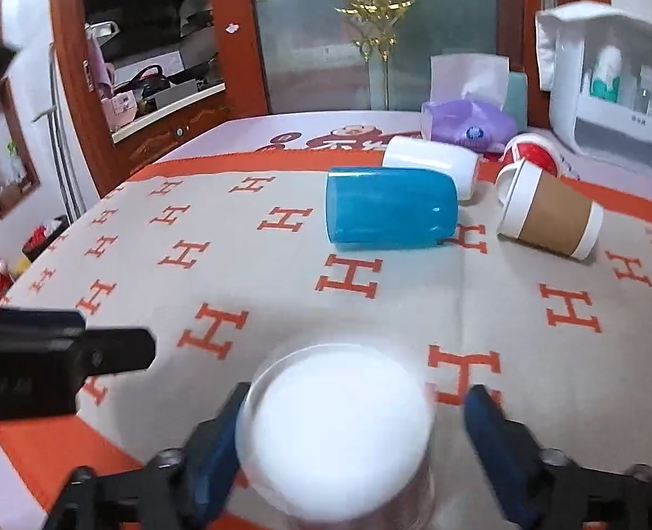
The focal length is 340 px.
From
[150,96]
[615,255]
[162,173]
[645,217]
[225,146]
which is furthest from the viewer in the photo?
[150,96]

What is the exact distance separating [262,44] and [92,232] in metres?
0.611

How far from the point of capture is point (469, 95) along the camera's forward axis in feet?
1.470

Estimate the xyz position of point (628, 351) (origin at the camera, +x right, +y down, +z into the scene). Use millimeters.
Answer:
(218, 55, 165)

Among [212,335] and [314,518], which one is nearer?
[314,518]

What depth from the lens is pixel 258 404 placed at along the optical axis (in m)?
0.094

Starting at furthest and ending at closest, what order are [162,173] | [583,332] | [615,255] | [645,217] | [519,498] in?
[162,173], [645,217], [615,255], [583,332], [519,498]

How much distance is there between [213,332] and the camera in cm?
23.8

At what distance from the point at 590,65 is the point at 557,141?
18.7cm

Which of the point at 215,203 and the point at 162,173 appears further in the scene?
the point at 162,173

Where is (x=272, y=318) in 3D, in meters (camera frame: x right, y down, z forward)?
(-0.039, 0.038, 0.241)

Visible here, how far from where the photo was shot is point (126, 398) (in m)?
0.199

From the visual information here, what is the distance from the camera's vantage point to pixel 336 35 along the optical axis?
672 millimetres

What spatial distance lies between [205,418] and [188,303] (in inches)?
4.42

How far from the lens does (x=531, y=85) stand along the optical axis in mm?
562

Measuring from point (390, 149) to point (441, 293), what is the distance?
175 mm

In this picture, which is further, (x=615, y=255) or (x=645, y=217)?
(x=645, y=217)

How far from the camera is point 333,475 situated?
74 millimetres

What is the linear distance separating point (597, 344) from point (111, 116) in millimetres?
1732

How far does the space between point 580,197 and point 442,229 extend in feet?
0.430

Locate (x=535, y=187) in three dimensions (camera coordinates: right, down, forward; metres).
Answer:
(0.169, -0.070, 0.235)

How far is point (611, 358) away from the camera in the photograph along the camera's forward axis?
0.541ft

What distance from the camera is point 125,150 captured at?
1269mm
